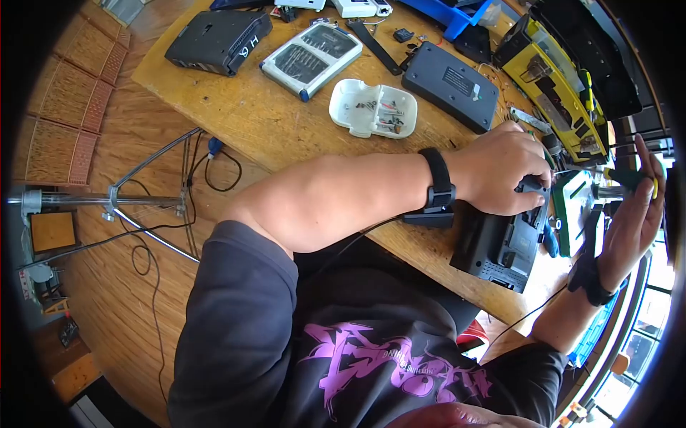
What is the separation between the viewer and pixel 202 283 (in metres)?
0.173

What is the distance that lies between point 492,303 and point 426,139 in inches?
12.75

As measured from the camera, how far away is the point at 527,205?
197mm

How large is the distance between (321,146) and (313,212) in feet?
0.406

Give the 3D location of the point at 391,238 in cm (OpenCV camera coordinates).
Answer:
(6.7, 3.1, 31.3)

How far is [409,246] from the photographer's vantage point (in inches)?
12.33

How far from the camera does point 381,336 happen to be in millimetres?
278

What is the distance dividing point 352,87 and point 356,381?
384 millimetres

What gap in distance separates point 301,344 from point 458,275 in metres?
0.263

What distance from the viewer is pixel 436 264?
31.8 centimetres

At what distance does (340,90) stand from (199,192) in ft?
3.486

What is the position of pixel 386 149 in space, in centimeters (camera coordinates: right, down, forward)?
(6.0, -9.8, 30.6)

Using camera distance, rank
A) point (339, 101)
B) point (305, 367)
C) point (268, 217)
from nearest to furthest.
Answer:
point (305, 367)
point (268, 217)
point (339, 101)

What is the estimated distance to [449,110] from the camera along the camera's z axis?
294mm

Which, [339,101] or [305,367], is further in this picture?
[339,101]

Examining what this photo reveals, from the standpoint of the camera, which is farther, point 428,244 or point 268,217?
point 428,244

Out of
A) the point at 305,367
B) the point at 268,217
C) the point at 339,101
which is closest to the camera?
the point at 305,367

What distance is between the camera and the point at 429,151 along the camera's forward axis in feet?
0.776

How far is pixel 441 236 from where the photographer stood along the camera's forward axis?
0.316 m

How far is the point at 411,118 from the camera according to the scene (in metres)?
0.284

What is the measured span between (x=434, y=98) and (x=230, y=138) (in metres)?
0.326

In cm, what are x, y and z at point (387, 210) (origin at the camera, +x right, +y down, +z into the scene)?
(4.7, -0.7, 24.4)
